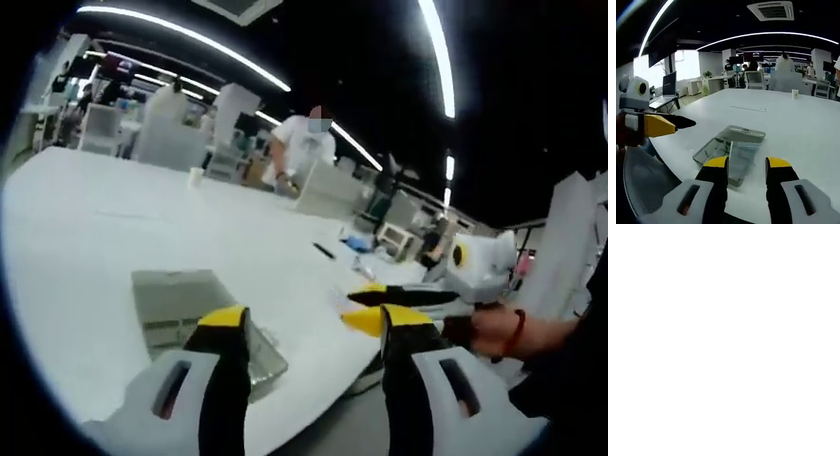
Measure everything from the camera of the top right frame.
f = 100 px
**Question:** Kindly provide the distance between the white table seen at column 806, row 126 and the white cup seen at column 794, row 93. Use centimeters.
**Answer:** 51.0 centimeters.

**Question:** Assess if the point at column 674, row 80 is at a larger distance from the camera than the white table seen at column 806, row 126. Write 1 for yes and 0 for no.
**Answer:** 1

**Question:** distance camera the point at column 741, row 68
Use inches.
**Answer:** 170.6 inches.

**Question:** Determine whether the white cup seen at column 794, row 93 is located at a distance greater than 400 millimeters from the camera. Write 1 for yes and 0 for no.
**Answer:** 1

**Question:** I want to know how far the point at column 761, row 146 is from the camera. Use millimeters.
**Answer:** 337 millimeters.

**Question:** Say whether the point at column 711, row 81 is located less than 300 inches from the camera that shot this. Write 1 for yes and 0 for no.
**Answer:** 1

